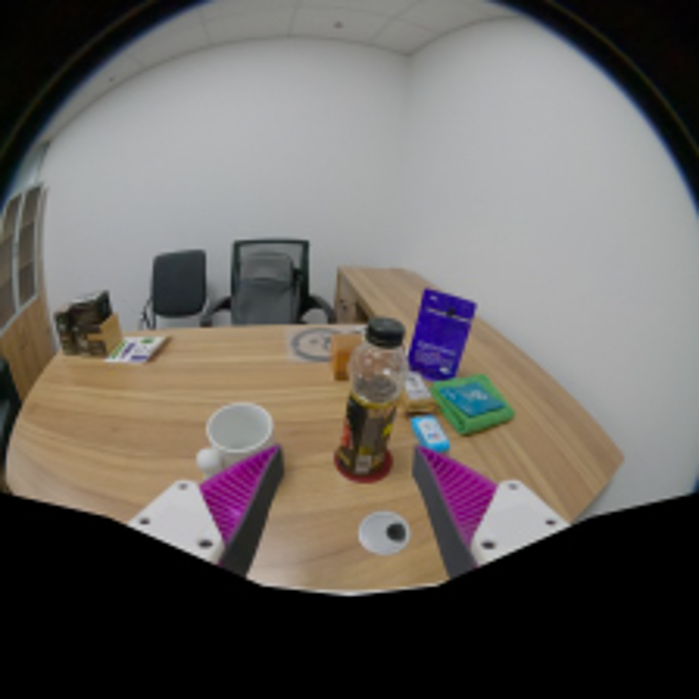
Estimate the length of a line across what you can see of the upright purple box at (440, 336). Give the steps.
Real size: about 10.7 cm
Endpoints: (416, 331), (462, 342)
Size in pixels = sqrt((462 - 416)^2 + (342 - 331)^2) = 47 px
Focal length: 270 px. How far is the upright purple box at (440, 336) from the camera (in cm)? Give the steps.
Distance from the camera = focal length * real size / size in pixels = 270 * 10.7 / 47 = 61.5 cm
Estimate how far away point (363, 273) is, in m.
1.442
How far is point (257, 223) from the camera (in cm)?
156.1
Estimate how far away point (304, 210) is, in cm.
160.1
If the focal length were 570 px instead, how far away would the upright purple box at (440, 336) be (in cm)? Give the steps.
Distance from the camera = focal length * real size / size in pixels = 570 * 10.7 / 47 = 129.8 cm
